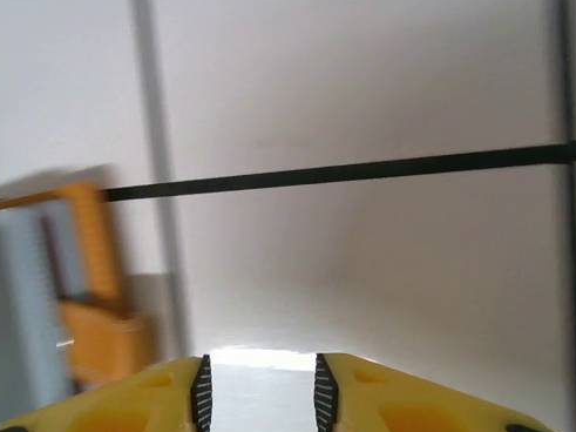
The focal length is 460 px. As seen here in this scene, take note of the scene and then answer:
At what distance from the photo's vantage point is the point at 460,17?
99 mm

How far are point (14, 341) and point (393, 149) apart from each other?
123 millimetres

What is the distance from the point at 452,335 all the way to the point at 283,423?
0.173 ft

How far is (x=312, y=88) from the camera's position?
11.2 cm

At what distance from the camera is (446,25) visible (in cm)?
10.0

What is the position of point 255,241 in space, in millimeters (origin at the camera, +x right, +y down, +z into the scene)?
(-9, 7, 123)

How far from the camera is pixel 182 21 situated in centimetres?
12.2

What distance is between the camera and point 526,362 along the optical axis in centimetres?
10.4

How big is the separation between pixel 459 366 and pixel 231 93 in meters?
0.086

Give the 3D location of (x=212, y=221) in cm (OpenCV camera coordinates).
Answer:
(-2.1, 0.1, 12.7)

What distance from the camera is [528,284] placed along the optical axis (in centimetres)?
10.2

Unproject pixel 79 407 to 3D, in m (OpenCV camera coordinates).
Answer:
(-0.031, 0.029, 0.068)

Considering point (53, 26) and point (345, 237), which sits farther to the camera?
point (53, 26)

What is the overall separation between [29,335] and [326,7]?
0.128 metres

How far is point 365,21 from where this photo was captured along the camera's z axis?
0.105m

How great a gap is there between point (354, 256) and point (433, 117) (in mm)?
37

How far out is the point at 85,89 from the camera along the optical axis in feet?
0.447

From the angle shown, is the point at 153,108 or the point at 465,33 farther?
the point at 153,108

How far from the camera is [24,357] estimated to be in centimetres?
14.0

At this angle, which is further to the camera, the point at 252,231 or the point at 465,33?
the point at 252,231

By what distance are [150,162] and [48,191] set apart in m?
0.040
